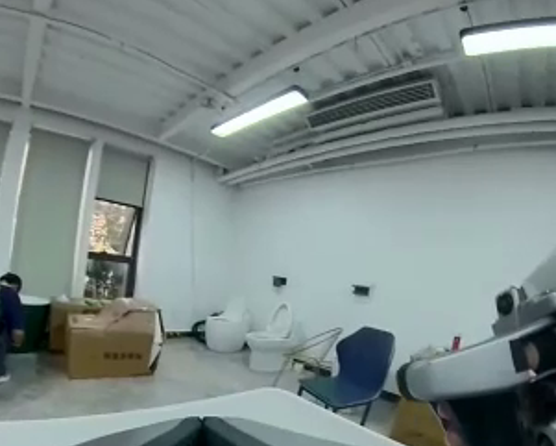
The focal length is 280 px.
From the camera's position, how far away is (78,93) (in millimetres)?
2504

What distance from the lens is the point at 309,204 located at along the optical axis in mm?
3711

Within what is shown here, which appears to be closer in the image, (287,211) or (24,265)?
(24,265)

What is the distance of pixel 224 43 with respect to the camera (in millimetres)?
2150

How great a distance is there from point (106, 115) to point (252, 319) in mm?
3309

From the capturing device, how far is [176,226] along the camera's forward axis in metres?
3.73

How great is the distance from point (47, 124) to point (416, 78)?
3.67 metres

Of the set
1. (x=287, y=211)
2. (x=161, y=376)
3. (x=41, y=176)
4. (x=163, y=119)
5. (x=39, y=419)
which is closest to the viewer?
(x=39, y=419)

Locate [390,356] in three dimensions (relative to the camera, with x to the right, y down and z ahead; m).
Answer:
(0.730, 0.776, 1.607)

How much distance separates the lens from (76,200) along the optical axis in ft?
9.18

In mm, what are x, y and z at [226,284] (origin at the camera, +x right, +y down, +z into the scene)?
(-794, 951, 4257)

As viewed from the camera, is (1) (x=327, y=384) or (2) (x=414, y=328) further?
(2) (x=414, y=328)

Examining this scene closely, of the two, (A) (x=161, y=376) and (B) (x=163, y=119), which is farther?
(B) (x=163, y=119)

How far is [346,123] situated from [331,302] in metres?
1.92

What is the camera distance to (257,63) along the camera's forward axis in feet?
7.49

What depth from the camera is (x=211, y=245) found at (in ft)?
13.52

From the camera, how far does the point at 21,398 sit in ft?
3.45

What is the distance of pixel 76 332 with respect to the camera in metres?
1.63

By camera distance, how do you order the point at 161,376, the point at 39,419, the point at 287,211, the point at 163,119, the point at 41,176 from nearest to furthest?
the point at 39,419, the point at 161,376, the point at 41,176, the point at 163,119, the point at 287,211

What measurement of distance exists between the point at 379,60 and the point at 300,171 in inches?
69.49

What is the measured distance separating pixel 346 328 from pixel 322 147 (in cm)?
198.8

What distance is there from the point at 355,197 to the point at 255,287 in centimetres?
182.2

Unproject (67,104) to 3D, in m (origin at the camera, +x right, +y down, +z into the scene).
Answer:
(-2.185, -1.444, 2.477)
